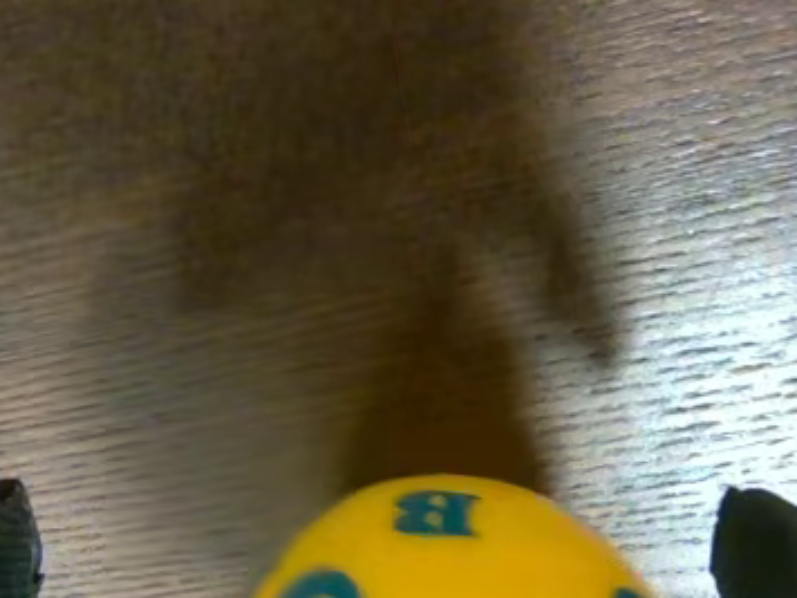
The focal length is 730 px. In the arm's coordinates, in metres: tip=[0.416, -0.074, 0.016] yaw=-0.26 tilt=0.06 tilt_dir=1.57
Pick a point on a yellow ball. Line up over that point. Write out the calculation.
Yellow ball: at (448, 570)
Where the gripper would land: (387, 414)
Gap right in the image ≈ 0.008 m
Gap up in the image ≈ 0.009 m, after correcting for the viewing angle (in raw pixels, the point is below the landing spot)
Image right, in the arm's axes = (cos(yaw), sin(yaw)) = (cos(-0.26), sin(-0.26)) = (0.966, -0.257)
Image up, in the arm's axes = (-sin(yaw), cos(yaw)) = (0.257, 0.966)
Move = gap right × image right + gap up × image up = 0.008 × (0.966, -0.257) + 0.009 × (0.257, 0.966) = (0.010, 0.007) m
New position = tip + move = (0.416, -0.074) + (0.010, 0.007) = (0.426, -0.067) m
Distance to move = √(0.010² + 0.007²) = 0.012 m
Lined up before the move (within 0.02 m)? 0.012 < 0.02, so yes
